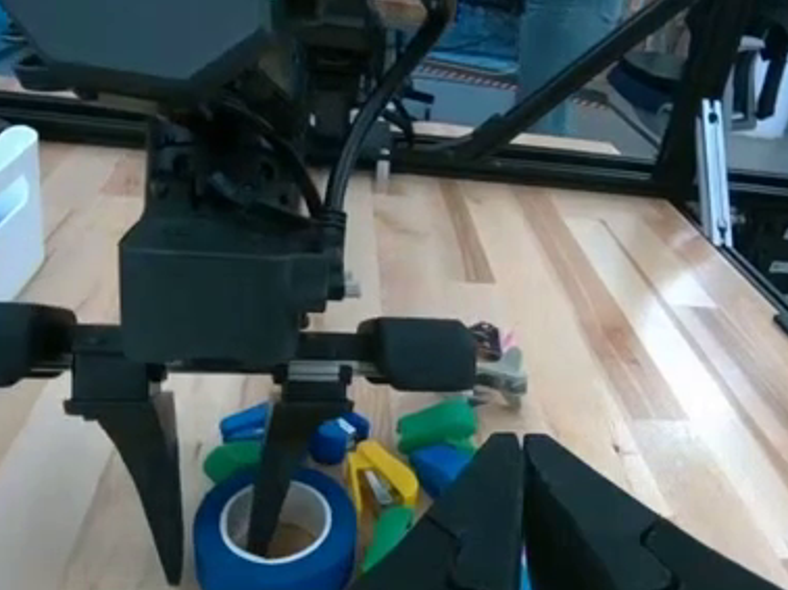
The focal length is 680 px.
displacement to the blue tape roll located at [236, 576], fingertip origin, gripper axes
9.0 cm to the left, 10.4 cm down and 10.0 cm forward

